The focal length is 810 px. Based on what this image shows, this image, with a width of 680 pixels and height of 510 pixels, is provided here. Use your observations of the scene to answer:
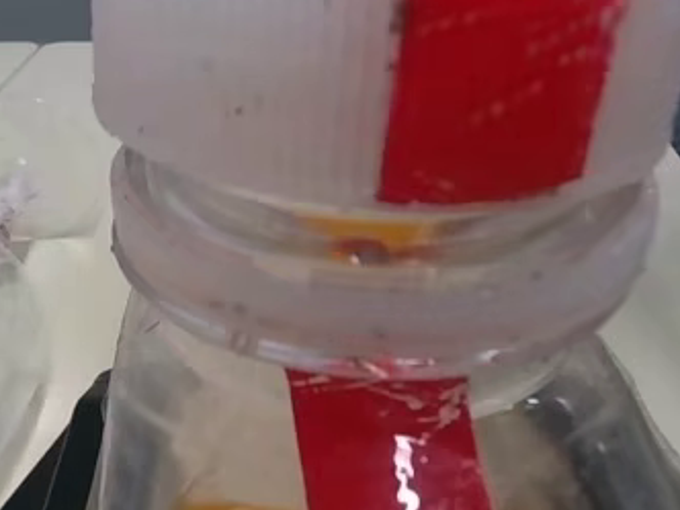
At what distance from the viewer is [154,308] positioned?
66 mm

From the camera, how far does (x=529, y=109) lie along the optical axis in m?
0.062

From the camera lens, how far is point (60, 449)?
70 millimetres

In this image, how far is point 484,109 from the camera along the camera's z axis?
64mm

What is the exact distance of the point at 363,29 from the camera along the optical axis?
0.062 metres
